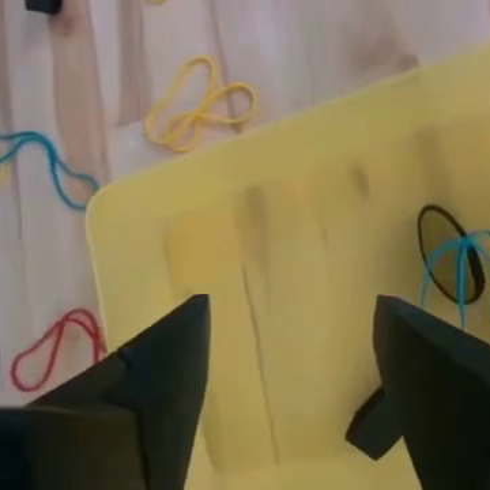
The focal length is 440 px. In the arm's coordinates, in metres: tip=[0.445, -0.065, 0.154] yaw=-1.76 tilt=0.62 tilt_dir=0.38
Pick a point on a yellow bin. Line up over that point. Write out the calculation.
Yellow bin: at (267, 223)
Where the gripper would land: (374, 314)
Gap right in the image ≈ -0.063 m
Gap up in the image ≈ 0.057 m
Image right, in the arm's axes = (cos(yaw), sin(yaw)) = (cos(-1.76), sin(-1.76)) = (-0.188, -0.982)
Image up, in the arm's axes = (-sin(yaw), cos(yaw)) = (0.982, -0.188)
Move = gap right × image right + gap up × image up = -0.063 × (-0.188, -0.982) + 0.057 × (0.982, -0.188) = (0.068, 0.051) m
Goal = tip + move = (0.445, -0.065) + (0.068, 0.051) = (0.513, -0.014) m
Length of the move = √(0.068² + 0.051²) = 0.085 m
Already lined up (within 0.02 m)? 0.085 ≥ 0.02, so no
